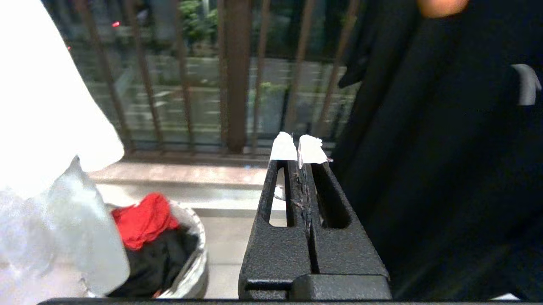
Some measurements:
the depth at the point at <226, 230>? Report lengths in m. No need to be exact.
About 1.21 m.
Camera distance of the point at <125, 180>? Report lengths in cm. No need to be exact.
It's roughly 117 cm from the lens.
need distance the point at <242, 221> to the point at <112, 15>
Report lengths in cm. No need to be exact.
roughly 91 cm
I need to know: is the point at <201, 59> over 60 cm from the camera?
Yes
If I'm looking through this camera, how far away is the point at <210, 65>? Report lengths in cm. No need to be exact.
93 cm from the camera.
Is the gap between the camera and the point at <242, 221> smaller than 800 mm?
No
